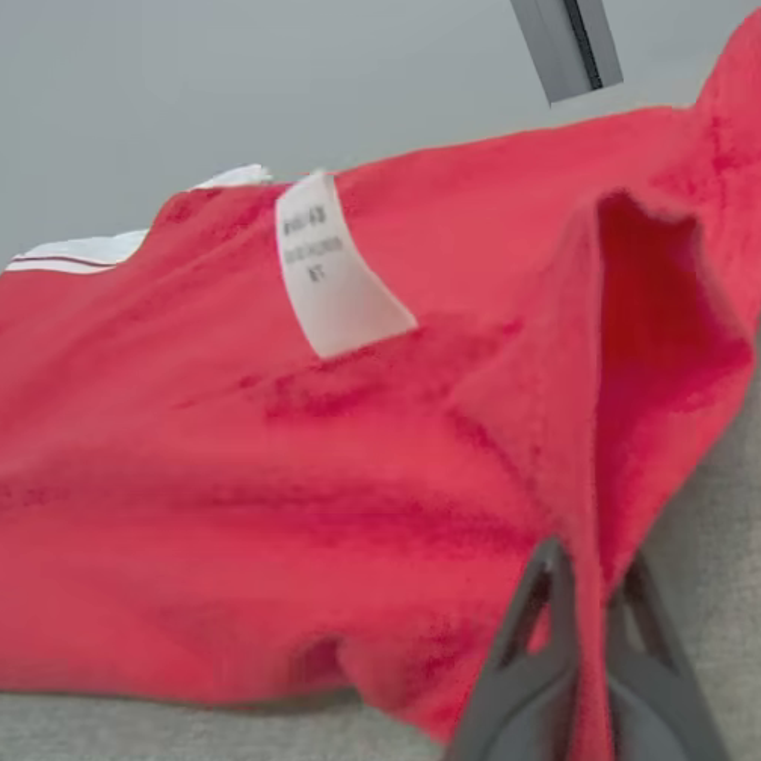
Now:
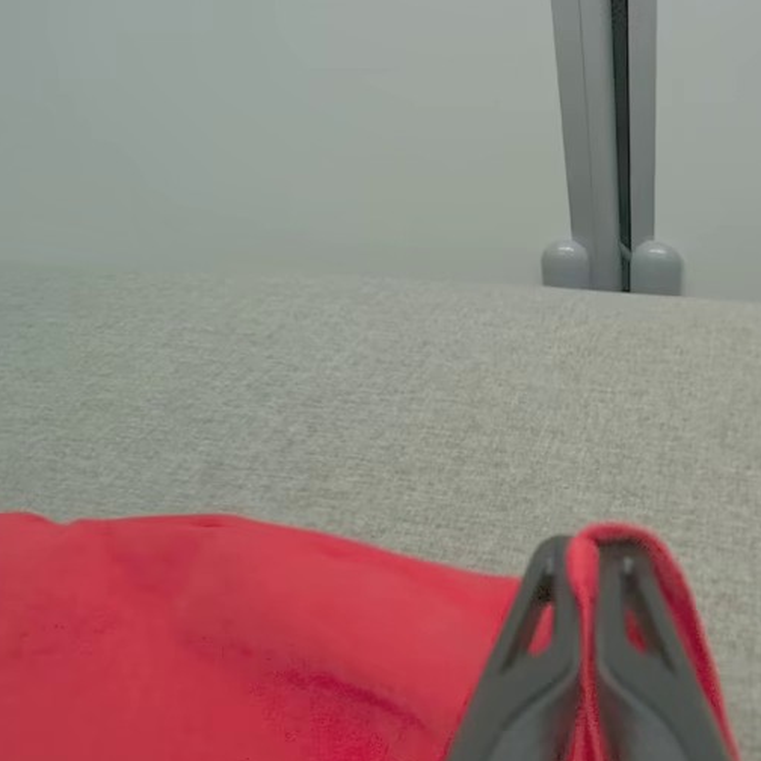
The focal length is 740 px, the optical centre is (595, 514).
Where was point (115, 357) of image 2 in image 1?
hidden
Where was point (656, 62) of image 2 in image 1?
out of view
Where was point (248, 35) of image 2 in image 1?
[230, 32]
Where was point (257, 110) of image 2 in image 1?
[255, 100]
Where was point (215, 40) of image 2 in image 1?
[204, 47]
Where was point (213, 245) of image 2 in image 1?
hidden
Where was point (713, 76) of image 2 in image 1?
out of view
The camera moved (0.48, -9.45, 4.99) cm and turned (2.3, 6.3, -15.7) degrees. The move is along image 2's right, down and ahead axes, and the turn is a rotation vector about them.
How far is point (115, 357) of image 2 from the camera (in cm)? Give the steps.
Same point in image 1: hidden, so can't triangulate
Estimated depth ≈ 26.3 cm
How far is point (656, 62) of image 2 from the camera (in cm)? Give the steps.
Same point in image 1: out of view, so can't triangulate
Estimated depth ≈ 47.0 cm
